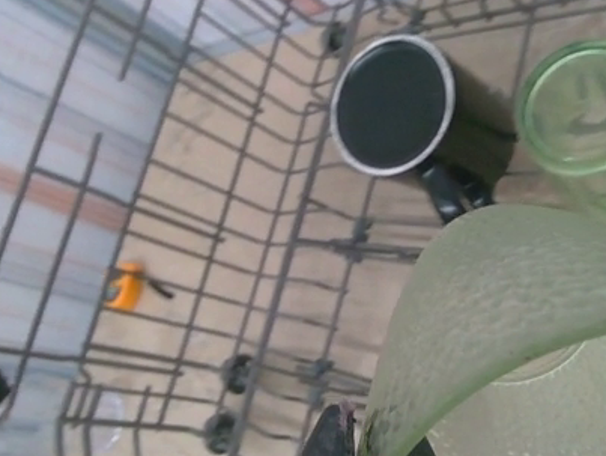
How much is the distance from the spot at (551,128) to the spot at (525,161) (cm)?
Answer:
Close to 14.8 cm.
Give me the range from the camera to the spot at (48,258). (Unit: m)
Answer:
About 0.815 m.
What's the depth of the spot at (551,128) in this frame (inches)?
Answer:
The camera is 10.5 in from the spot at (551,128).
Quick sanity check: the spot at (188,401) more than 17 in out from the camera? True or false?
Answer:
True.
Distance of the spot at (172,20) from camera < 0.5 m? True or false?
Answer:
False.
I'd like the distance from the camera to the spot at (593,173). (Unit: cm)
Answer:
Roughly 25.0 cm.
